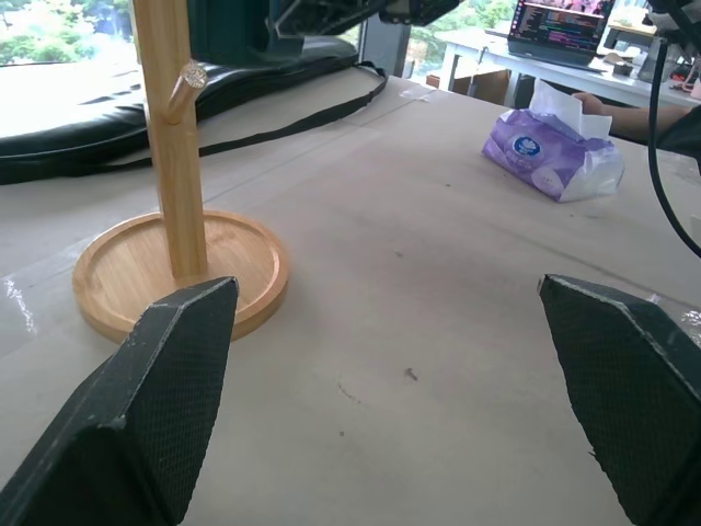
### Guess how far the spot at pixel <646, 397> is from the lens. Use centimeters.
The camera is 6.4 centimeters from the spot at pixel <646, 397>.

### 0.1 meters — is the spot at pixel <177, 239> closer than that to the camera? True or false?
False

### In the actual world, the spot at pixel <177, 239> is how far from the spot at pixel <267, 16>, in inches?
Around 4.8 inches, point to point.

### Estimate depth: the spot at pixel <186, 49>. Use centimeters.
Looks like 18.2 centimeters.

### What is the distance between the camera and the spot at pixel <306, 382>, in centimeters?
About 21.2 centimeters from the camera.

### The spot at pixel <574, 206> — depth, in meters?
Somewhere near 0.416 meters.

